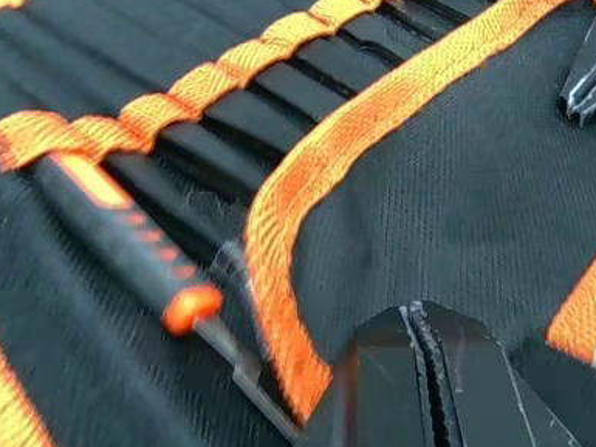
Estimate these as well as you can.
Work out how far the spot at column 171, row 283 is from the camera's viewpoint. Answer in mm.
about 103 millimetres
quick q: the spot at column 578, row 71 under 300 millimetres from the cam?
yes
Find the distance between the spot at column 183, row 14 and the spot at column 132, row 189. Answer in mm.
about 61 millimetres
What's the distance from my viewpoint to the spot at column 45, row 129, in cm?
about 12.3 centimetres
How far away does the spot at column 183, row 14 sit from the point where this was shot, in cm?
about 15.8 centimetres
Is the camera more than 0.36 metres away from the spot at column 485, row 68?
no
